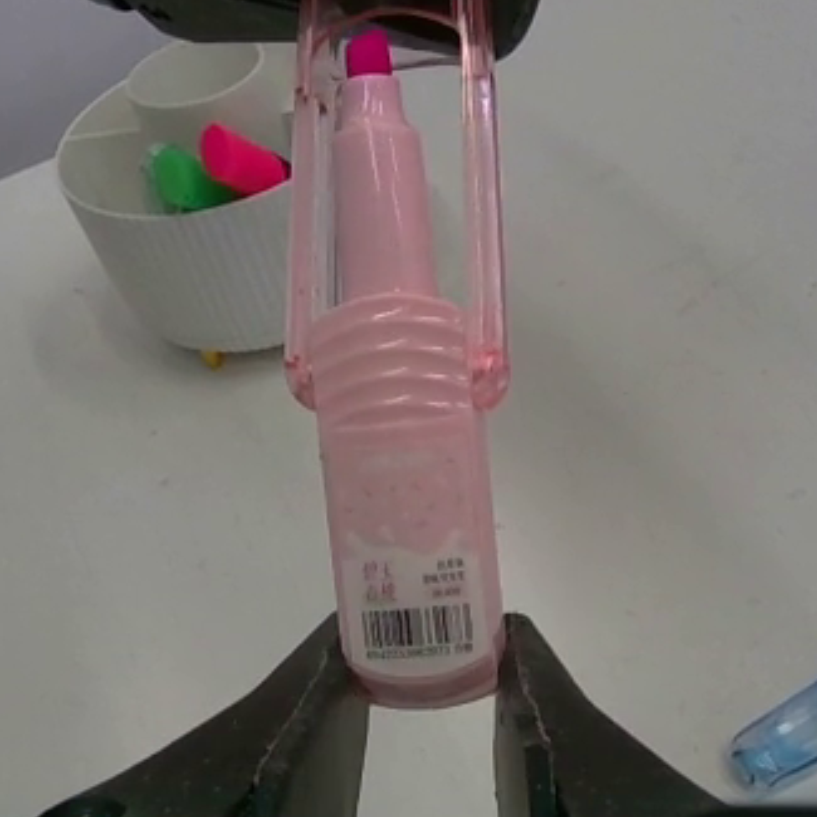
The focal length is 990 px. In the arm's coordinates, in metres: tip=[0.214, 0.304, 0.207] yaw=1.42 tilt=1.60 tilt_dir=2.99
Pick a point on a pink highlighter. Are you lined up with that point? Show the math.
Pink highlighter: at (398, 368)
Where the gripper would land if lowered straight down: (431, 636)
Offset right in the image: about 0.004 m
Offset up in the image: about 0.005 m
Image right, in the arm's axes = (cos(yaw), sin(yaw)) = (cos(1.42), sin(1.42)) = (0.150, 0.989)
Image up, in the arm's axes = (-sin(yaw), cos(yaw)) = (-0.989, 0.150)
Move = offset right * image right + offset up * image up = 0.004 * (0.150, 0.989) + 0.005 * (-0.989, 0.150) = (-0.004, 0.005) m
Goal = tip + move = (0.214, 0.304) + (-0.004, 0.005) = (0.210, 0.309) m
Length of the move = sqrt((-0.004)^2 + 0.005^2) = 0.006 m
Lined up (within 0.02 m)? 0.006 < 0.02, so yes
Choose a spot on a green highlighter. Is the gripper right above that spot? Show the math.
Green highlighter: at (179, 184)
Where the gripper would land if lowered straight down: (431, 636)
Offset right in the image: about -0.126 m
Offset up in the image: about 0.274 m
Image right, in the arm's axes = (cos(yaw), sin(yaw)) = (cos(1.42), sin(1.42)) = (0.150, 0.989)
Image up, in the arm's axes = (-sin(yaw), cos(yaw)) = (-0.989, 0.150)
Move = offset right * image right + offset up * image up = -0.126 * (0.150, 0.989) + 0.274 * (-0.989, 0.150) = (-0.290, -0.084) m
Goal = tip + move = (0.214, 0.304) + (-0.290, -0.084) = (-0.076, 0.220) m
Length of the move = sqrt((-0.290)^2 + (-0.084)^2) = 0.302 m
Lined up (within 0.02 m)? 0.302 >= 0.02, so no
